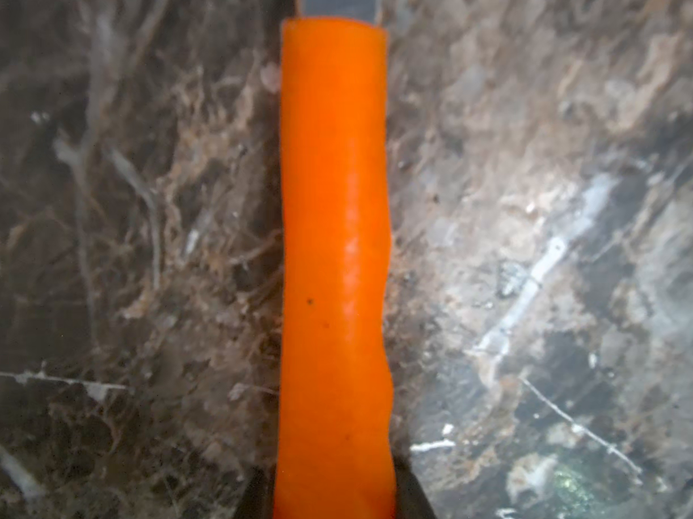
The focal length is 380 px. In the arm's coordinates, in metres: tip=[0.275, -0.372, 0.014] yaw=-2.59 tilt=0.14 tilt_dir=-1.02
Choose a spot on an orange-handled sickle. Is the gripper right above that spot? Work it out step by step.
Orange-handled sickle: at (333, 513)
Spot straight below the gripper: (331, 492)
Offset right in the picture ≈ 0.001 m
Offset up in the picture ≈ 0.015 m (measured parallel to the ground, though from here the point appears below the landing spot)
Picture right, in the arm's axes = (cos(yaw), sin(yaw)) = (cos(-2.59), sin(-2.59)) = (-0.852, -0.524)
Picture up, in the arm's axes = (-sin(yaw), cos(yaw)) = (0.524, -0.852)
Move = offset right × picture right + offset up × picture up = 0.001 × (-0.852, -0.524) + 0.015 × (0.524, -0.852) = (0.007, -0.013) m
New position = tip + move = (0.275, -0.372) + (0.007, -0.013) = (0.282, -0.385) m
Length of the move = √(0.007² + (-0.013)²) = 0.015 m
Lined up (within 0.02 m)? 0.015 < 0.02, so yes
